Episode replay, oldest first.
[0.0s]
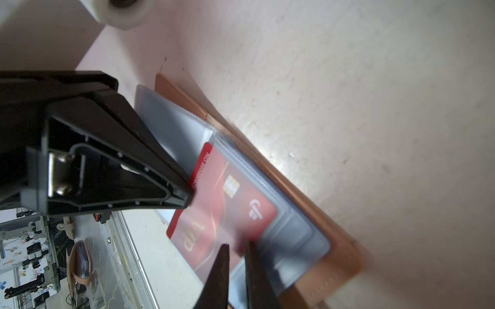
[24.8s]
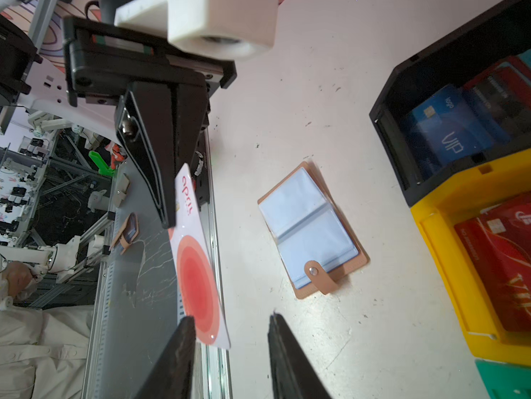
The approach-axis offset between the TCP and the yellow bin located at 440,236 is 10.9 centimeters.
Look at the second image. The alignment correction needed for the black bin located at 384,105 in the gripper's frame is 17.9 centimeters to the right and 4.5 centimeters up.
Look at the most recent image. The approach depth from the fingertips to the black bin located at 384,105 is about 22.3 centimeters.
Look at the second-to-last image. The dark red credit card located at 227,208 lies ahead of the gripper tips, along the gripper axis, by 1.4 centimeters.
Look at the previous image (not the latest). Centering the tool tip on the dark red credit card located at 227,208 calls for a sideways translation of 0.5 centimeters to the left.
